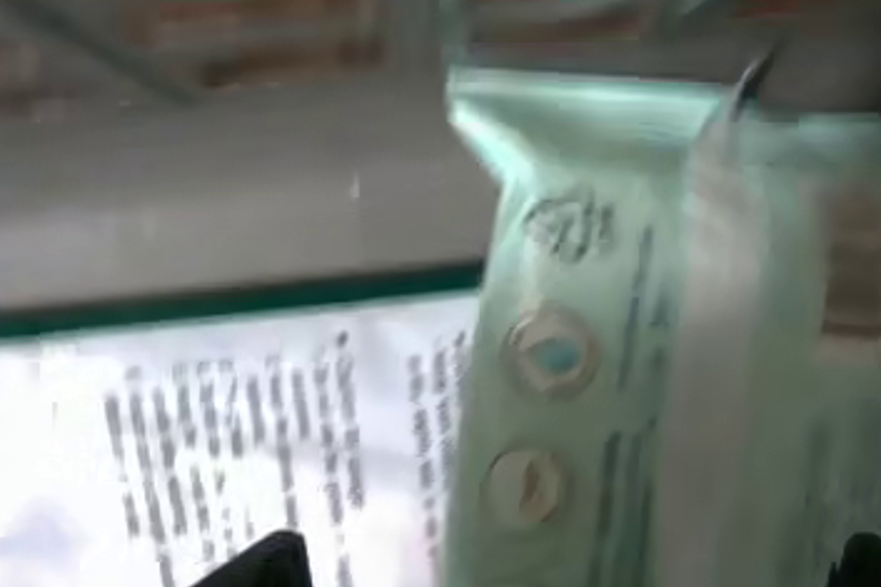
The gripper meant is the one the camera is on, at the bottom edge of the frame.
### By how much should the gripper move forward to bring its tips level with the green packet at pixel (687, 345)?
0.027 meters or so.

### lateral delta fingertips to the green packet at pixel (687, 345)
I'd say 0.018 meters to the right.

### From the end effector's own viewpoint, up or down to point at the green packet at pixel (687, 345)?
Direction: up.

